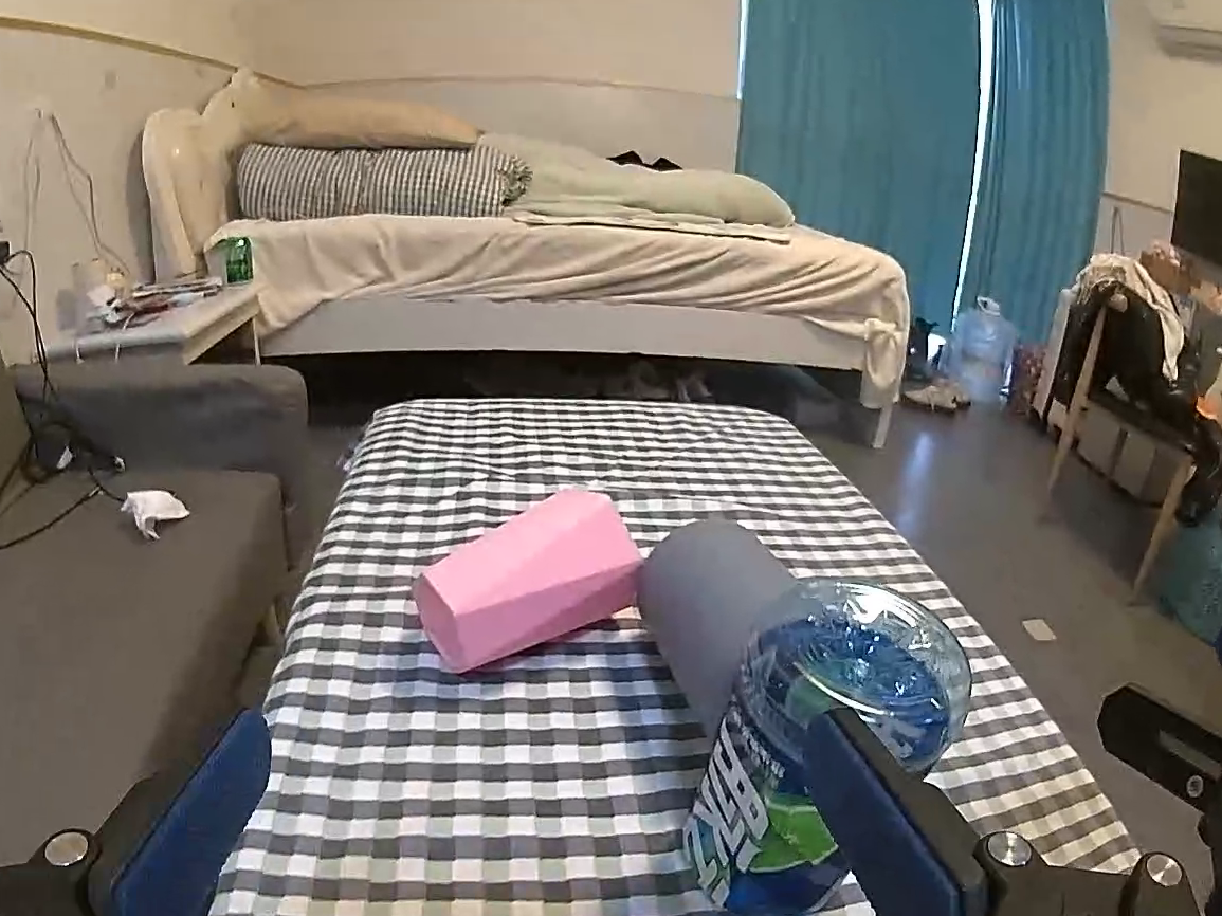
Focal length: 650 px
<question>If a person described the pink block at (550, 571) as being to the left of the blue-labelled plastic bottle at (868, 648) here, did they make an error?</question>
<answer>No.</answer>
<question>Printed on a clear overhead transparency and flipped over, which side of the pink block at (550, 571) would the blue-labelled plastic bottle at (868, 648) show up on, left or right?</question>
<answer>Left.</answer>
